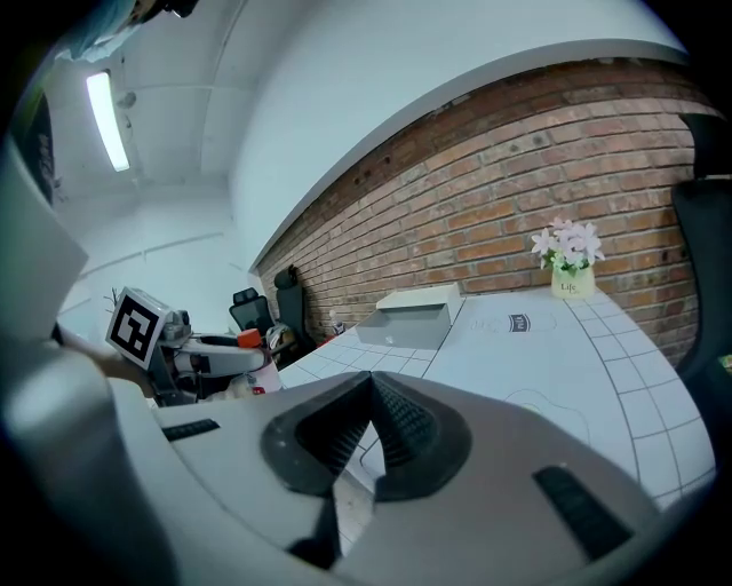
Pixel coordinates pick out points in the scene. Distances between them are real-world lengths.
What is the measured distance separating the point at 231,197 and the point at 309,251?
220.9 centimetres

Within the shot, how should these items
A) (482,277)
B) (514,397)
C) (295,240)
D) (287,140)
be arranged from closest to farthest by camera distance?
(514,397) < (482,277) < (287,140) < (295,240)

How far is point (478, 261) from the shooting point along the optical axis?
0.540m

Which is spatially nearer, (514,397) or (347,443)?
(347,443)

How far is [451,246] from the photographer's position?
1.935 ft

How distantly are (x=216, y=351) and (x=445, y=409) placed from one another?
8.68 inches

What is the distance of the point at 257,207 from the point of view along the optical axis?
1368 mm

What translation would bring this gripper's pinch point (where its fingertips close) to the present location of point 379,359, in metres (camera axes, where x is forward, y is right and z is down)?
(0.284, 0.030, 0.114)

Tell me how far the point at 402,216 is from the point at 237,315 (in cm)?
235.3

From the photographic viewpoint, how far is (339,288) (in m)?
1.112

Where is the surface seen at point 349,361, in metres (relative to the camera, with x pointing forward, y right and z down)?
(0.423, -0.051, 0.185)

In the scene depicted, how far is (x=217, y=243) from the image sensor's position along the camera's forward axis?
2.071 metres

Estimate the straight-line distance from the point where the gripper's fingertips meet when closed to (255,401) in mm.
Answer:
63

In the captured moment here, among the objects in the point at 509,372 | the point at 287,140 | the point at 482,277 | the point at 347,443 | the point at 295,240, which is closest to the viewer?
the point at 347,443

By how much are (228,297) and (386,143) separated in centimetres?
273.0

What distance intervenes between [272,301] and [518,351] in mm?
2624

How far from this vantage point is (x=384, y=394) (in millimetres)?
89

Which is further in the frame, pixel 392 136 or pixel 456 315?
pixel 392 136

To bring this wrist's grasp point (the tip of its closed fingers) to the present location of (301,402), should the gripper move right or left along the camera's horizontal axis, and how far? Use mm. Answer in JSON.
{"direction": "left", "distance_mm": 24}

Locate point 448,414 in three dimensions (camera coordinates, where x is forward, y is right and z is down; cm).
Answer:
(5.8, 3.2, 5.1)

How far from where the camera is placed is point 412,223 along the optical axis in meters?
0.662

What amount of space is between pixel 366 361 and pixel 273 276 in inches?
76.41

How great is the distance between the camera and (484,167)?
1.404ft

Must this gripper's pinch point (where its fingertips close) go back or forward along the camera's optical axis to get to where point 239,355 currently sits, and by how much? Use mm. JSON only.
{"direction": "forward", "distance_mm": 59}

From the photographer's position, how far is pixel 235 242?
7.355 feet

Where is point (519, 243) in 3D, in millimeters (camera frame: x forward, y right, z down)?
(433, 475, -146)

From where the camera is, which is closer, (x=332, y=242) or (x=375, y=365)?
(x=375, y=365)
